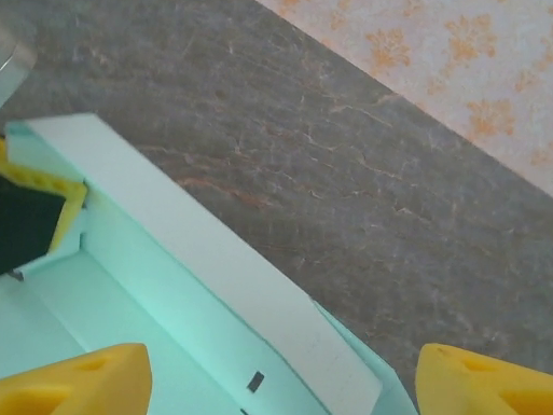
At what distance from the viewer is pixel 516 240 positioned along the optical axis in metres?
0.439

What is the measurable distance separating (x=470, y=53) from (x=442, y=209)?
0.560 feet

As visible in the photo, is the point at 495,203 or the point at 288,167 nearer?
the point at 288,167

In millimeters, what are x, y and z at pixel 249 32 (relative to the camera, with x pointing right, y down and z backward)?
(-32, -209, -502)

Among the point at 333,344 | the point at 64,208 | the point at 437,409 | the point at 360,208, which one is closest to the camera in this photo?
the point at 437,409

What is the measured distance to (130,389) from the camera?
0.084 metres

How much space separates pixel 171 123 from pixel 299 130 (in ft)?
0.425

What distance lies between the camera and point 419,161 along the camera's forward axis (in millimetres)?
464

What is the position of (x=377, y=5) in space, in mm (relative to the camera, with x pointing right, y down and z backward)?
(114, -226, -466)

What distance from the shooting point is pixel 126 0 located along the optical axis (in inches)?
18.87

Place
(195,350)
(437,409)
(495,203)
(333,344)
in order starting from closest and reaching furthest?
(437,409), (333,344), (195,350), (495,203)

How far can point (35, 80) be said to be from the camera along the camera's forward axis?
0.393m

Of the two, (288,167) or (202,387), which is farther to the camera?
(288,167)

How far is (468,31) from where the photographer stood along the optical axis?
16.93 inches

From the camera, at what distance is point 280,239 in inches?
14.62

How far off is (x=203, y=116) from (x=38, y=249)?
238 millimetres

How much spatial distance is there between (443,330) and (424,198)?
5.39 inches

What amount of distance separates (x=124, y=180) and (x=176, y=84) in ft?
0.905

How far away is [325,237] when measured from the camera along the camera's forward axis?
0.383m

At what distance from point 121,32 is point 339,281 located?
1.136 ft

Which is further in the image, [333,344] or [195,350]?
[195,350]

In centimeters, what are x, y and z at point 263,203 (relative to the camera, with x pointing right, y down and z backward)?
(-1.2, -0.4, -38.7)

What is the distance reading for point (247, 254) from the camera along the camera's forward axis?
17.7cm
